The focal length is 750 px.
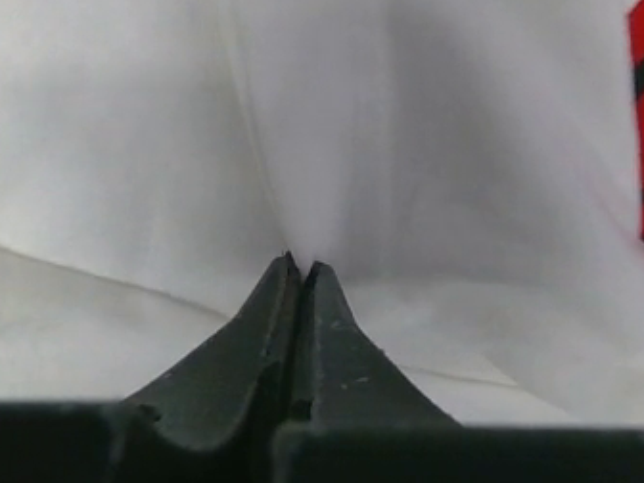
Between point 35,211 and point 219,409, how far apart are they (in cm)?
8.5

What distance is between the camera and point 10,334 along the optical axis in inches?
6.33

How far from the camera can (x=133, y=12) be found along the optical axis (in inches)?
5.09

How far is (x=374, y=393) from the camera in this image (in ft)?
0.276

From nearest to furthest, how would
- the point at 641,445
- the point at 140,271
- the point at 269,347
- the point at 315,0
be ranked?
1. the point at 641,445
2. the point at 269,347
3. the point at 315,0
4. the point at 140,271

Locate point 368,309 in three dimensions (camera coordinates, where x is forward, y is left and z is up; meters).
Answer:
(0.174, -0.011, -0.015)

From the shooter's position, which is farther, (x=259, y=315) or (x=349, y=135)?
(x=349, y=135)

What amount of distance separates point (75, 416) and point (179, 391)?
51 millimetres

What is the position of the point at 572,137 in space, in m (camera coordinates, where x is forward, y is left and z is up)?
(0.156, -0.053, 0.022)

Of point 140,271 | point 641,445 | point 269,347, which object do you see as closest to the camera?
point 641,445

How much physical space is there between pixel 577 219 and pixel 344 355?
3.48 inches

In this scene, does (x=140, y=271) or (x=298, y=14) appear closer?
(x=298, y=14)

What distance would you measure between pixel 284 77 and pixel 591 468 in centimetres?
11.7

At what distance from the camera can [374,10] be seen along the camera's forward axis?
0.137 metres

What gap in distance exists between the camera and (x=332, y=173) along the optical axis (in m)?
0.154

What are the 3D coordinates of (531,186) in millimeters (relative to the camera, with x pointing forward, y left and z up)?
(159, -45, 12)

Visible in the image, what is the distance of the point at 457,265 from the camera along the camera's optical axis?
0.171 meters

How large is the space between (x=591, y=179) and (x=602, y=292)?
1.18 inches

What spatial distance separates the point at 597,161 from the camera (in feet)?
0.528

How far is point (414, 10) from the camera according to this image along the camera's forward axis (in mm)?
138

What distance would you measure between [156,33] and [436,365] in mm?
104

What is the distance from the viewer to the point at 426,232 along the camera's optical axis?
166 mm

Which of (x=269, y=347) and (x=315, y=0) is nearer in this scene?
(x=269, y=347)
